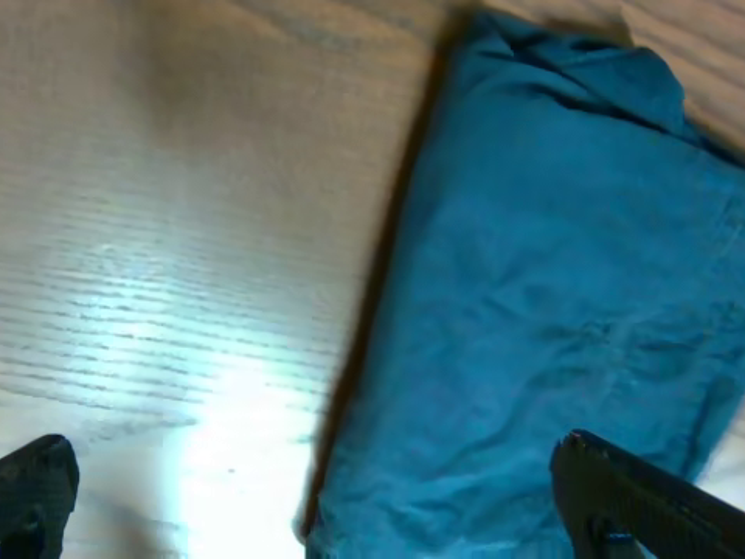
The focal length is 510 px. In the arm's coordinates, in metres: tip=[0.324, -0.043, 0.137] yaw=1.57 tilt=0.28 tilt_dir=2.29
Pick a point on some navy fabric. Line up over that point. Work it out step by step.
Navy fabric: at (596, 284)
Spot straight below the gripper: (247, 267)
Offset right in the picture ≈ 0.162 m
Offset up in the picture ≈ -0.007 m
Picture right, in the arm's axes = (cos(yaw), sin(yaw)) = (cos(1.57), sin(1.57)) = (0.001, 1.000)
Picture up, in the arm's axes = (-sin(yaw), cos(yaw)) = (-1.000, 0.001)
Move = offset right × picture right + offset up × picture up = 0.162 × (0.001, 1.000) + (-0.007) × (-1.000, 0.001) = (0.007, 0.162) m
Target = tip + move = (0.324, -0.043) + (0.007, 0.162) = (0.331, 0.119) m
Distance to move = √(0.007² + 0.162²) = 0.162 m
Lined up to begin with (within 0.02 m)? 0.162 ≥ 0.02, so no
